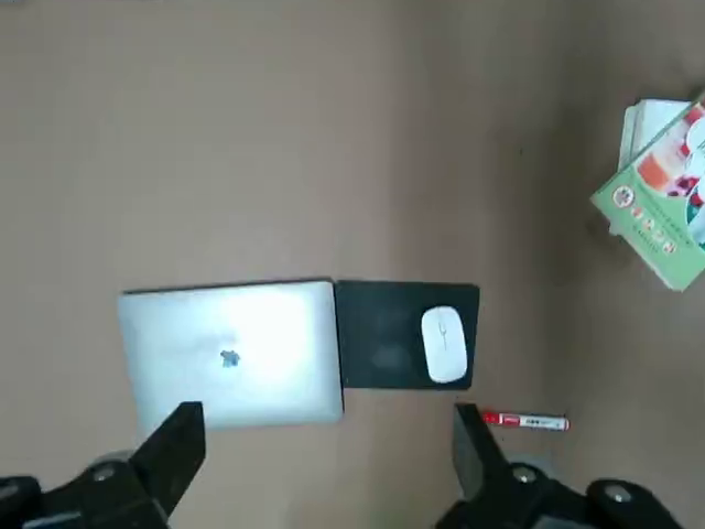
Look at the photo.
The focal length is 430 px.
1. In the real world, how wide is the laptop @ (248,349)? No need to be exact.
The real-world width of the laptop @ (248,349) is close to 21 centimeters.
